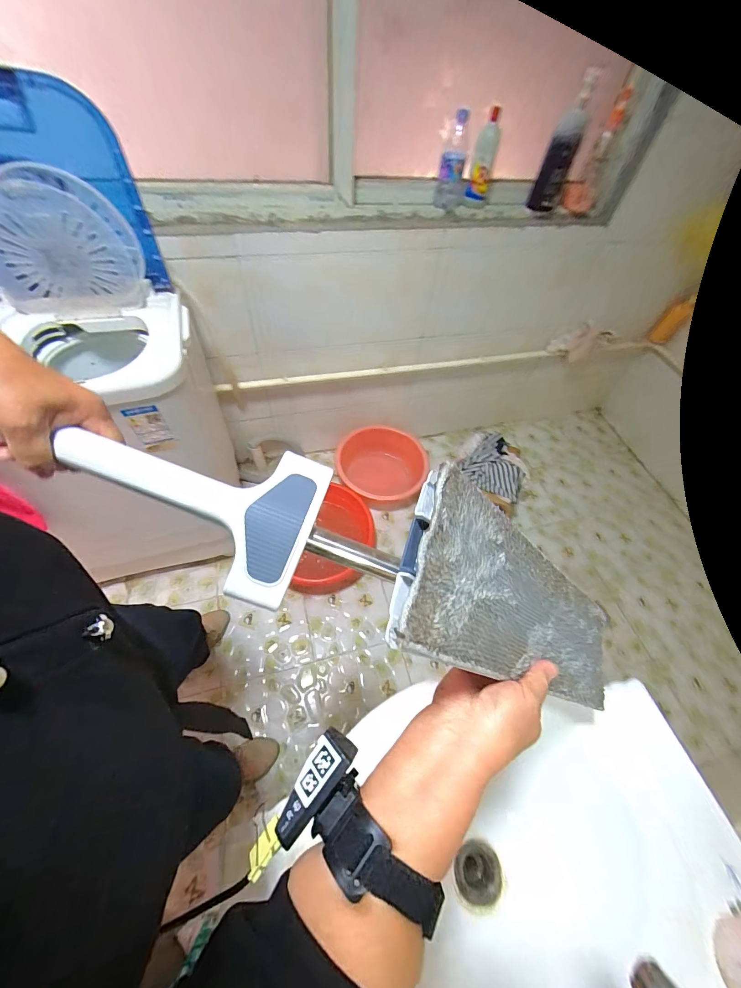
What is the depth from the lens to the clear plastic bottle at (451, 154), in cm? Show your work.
Edges: (462, 107), (445, 212)
Real span parallel to the image plane ~ 29.8 cm
Apparent span = sqrt((462 - 445)**2 + (212 - 107)**2) = 106 px
Focal length ~ 350 px
Depth = focal length * real span / apparent span = 350 * 29.8 / 106 = 98.4 cm
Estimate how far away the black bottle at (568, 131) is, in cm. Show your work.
Edges: (595, 66), (538, 213)
Real span parallel to the image plane ~ 44.5 cm
Apparent span = sqrt((595 - 538)**2 + (213 - 66)**2) = 158 px
Depth = focal length * real span / apparent span = 350 * 44.5 / 158 = 98.6 cm
